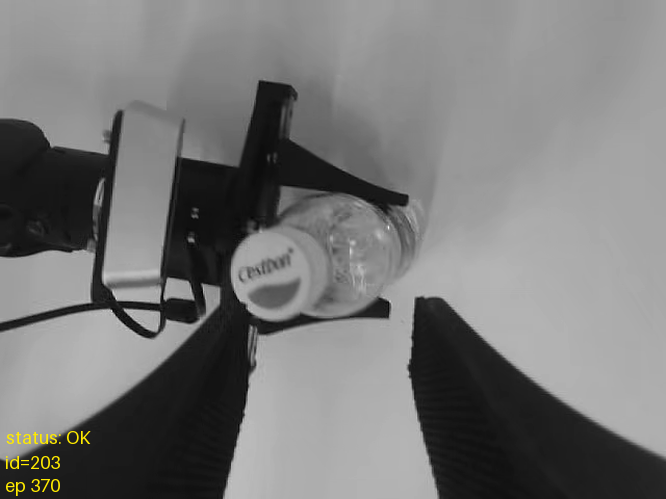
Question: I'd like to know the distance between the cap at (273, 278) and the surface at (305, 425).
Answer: 244 millimetres.

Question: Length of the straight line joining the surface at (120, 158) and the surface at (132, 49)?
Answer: 226 millimetres.

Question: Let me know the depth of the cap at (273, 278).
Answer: 172 millimetres.

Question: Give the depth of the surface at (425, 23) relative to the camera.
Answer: 324 millimetres.

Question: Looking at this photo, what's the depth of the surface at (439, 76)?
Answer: 323 millimetres.

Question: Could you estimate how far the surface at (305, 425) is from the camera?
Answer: 379 millimetres.

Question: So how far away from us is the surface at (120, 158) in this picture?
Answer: 198 millimetres.

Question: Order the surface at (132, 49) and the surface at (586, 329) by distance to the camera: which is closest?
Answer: The surface at (586, 329).

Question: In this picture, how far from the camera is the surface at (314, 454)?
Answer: 381 millimetres.

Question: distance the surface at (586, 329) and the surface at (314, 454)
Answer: 210 millimetres.

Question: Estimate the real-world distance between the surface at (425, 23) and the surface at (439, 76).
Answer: 35 millimetres.

